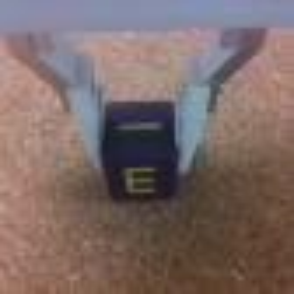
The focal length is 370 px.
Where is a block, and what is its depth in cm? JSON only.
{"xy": [141, 152], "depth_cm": 16.9}
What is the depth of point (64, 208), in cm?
19.6
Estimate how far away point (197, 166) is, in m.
0.207
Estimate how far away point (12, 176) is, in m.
0.210
